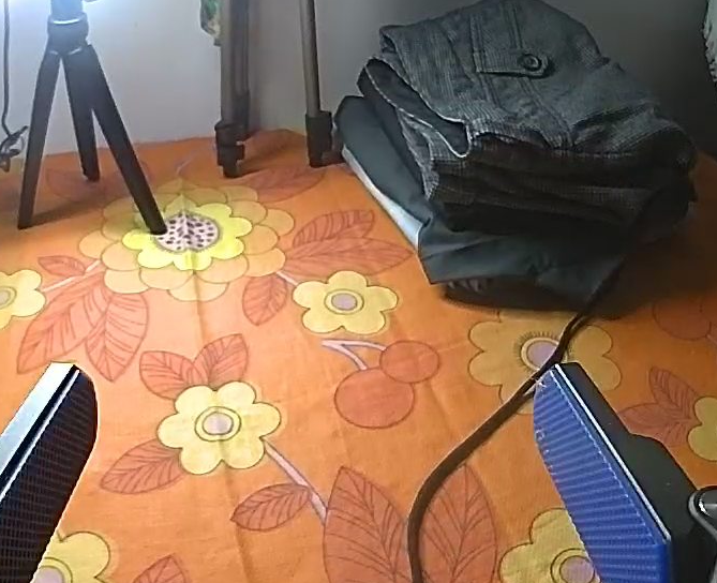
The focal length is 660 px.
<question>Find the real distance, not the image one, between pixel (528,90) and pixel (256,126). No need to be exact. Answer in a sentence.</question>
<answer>It's about 31 cm.</answer>
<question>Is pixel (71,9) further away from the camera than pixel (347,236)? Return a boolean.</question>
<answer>False</answer>
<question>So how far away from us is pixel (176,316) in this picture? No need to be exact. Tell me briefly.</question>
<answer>44 cm.</answer>
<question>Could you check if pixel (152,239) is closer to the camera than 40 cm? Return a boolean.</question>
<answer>False</answer>
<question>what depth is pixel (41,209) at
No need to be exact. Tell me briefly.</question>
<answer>Around 54 cm.</answer>
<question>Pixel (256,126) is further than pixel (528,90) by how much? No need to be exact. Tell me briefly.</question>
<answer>By about 17 cm.</answer>
